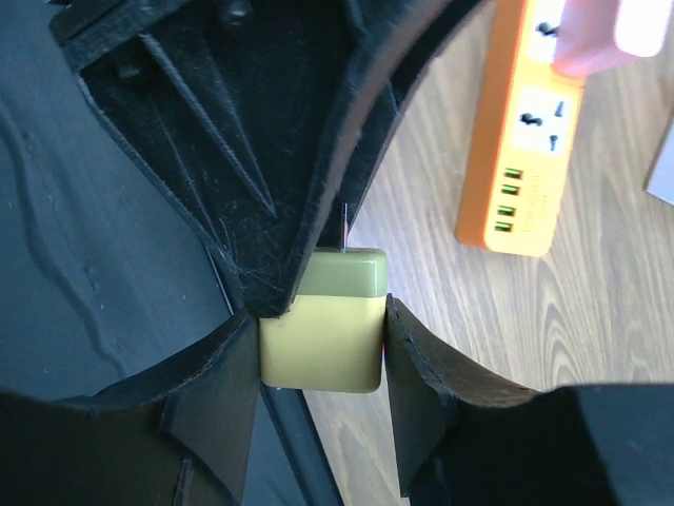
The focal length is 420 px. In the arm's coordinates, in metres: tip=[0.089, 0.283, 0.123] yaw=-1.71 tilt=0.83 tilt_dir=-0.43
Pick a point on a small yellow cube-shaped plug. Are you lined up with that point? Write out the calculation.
Small yellow cube-shaped plug: at (323, 345)
Where the gripper would land, going straight down: (324, 309)
Error right in the image: about -0.006 m
Error up in the image: about -0.005 m
Image right, in the arm's axes = (cos(yaw), sin(yaw)) = (cos(-1.71), sin(-1.71)) = (-0.139, -0.990)
Image up, in the arm's axes = (-sin(yaw), cos(yaw)) = (0.990, -0.139)
Move = error right * image right + error up * image up = -0.006 * (-0.139, -0.990) + (-0.005) * (0.990, -0.139) = (-0.004, 0.007) m
New position = tip + move = (0.089, 0.283) + (-0.004, 0.007) = (0.085, 0.290) m
Distance to move = sqrt((-0.004)^2 + 0.007^2) = 0.008 m
Lined up (within 0.02 m)? 0.008 < 0.02, so yes
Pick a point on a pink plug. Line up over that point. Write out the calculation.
Pink plug: at (605, 34)
Where the gripper would land, going straight down: (324, 309)
Error right in the image: about 0.148 m
Error up in the image: about 0.120 m
Image right, in the arm's axes = (cos(yaw), sin(yaw)) = (cos(-1.71), sin(-1.71)) = (-0.139, -0.990)
Image up, in the arm's axes = (-sin(yaw), cos(yaw)) = (0.990, -0.139)
Move = error right * image right + error up * image up = 0.148 * (-0.139, -0.990) + 0.120 * (0.990, -0.139) = (0.098, -0.163) m
New position = tip + move = (0.089, 0.283) + (0.098, -0.163) = (0.187, 0.120) m
Distance to move = sqrt(0.098^2 + (-0.163)^2) = 0.190 m
Lined up already (within 0.02 m)? 0.190 >= 0.02, so no
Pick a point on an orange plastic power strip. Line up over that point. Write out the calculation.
Orange plastic power strip: at (530, 104)
Where the gripper would land, going straight down: (324, 309)
Error right in the image: about 0.136 m
Error up in the image: about 0.095 m
Image right, in the arm's axes = (cos(yaw), sin(yaw)) = (cos(-1.71), sin(-1.71)) = (-0.139, -0.990)
Image up, in the arm's axes = (-sin(yaw), cos(yaw)) = (0.990, -0.139)
Move = error right * image right + error up * image up = 0.136 * (-0.139, -0.990) + 0.095 * (0.990, -0.139) = (0.075, -0.148) m
New position = tip + move = (0.089, 0.283) + (0.075, -0.148) = (0.164, 0.135) m
Distance to move = sqrt(0.075^2 + (-0.148)^2) = 0.166 m
Lined up already (within 0.02 m)? 0.166 >= 0.02, so no
